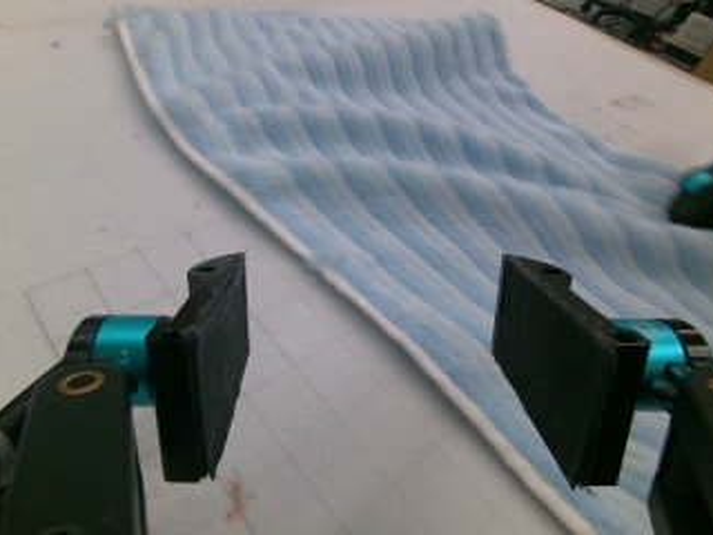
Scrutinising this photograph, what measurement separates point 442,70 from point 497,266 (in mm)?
187

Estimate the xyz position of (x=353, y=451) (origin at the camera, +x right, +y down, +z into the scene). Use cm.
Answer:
(-0.1, 5.5, 14.5)

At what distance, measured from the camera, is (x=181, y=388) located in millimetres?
69

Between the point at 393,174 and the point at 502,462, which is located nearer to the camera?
the point at 502,462

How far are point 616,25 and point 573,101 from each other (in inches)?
138.87

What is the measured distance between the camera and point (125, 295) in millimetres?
161

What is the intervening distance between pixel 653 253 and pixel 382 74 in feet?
0.625

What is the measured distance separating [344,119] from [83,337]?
0.225 m

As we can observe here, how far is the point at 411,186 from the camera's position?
0.248 metres

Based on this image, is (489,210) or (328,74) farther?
(328,74)

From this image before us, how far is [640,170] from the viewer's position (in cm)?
32.1

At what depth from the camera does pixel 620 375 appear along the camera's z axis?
0.234 feet

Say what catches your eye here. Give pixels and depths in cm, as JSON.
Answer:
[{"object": "towel", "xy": [388, 134], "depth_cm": 27.3}]

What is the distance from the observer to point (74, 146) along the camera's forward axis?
0.684ft

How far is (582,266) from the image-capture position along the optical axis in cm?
23.7

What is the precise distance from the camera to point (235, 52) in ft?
1.007

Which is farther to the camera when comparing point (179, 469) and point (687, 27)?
point (687, 27)

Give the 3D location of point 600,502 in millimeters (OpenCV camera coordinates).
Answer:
(76, 73, 155)
